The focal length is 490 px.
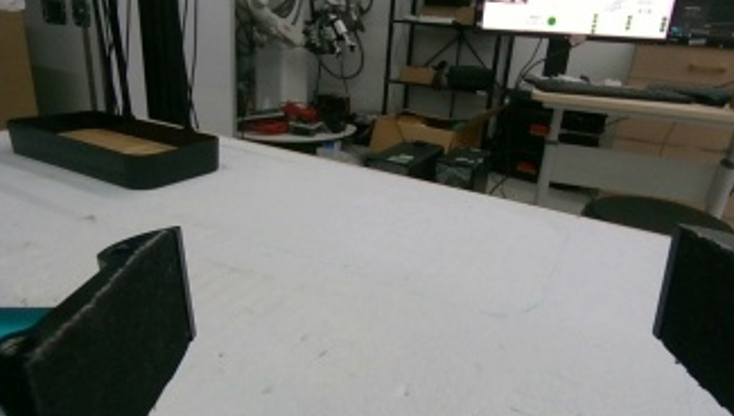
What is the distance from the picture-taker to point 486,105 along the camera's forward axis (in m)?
3.004

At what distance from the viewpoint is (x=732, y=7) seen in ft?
4.867

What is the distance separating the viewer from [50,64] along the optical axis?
2076 mm

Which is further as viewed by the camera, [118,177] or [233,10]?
[233,10]

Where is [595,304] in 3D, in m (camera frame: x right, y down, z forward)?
(0.131, 0.055, 0.277)

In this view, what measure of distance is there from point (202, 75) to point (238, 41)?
0.671 m

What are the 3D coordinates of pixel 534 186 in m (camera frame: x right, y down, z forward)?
(0.926, -0.118, 2.715)

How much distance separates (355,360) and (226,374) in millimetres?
55

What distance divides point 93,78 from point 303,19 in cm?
145.3

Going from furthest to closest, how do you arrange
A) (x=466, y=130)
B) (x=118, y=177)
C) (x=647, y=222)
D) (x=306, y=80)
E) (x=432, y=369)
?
(x=306, y=80)
(x=466, y=130)
(x=647, y=222)
(x=118, y=177)
(x=432, y=369)

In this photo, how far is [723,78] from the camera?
2055 millimetres

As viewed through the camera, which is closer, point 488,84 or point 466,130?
point 466,130

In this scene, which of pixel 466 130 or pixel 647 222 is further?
pixel 466 130

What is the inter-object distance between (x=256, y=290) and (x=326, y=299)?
0.039 m

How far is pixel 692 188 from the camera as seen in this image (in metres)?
1.677

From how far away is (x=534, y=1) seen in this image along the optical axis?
1599 mm

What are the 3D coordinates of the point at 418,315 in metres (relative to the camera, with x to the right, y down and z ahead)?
(0.027, 0.056, 0.255)

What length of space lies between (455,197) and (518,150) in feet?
8.137

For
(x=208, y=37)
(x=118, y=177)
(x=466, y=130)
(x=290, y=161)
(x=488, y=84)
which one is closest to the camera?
(x=118, y=177)

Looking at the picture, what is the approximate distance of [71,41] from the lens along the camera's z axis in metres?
1.993

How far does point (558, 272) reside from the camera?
314 mm

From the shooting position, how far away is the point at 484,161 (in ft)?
6.151

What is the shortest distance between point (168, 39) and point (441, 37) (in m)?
2.320
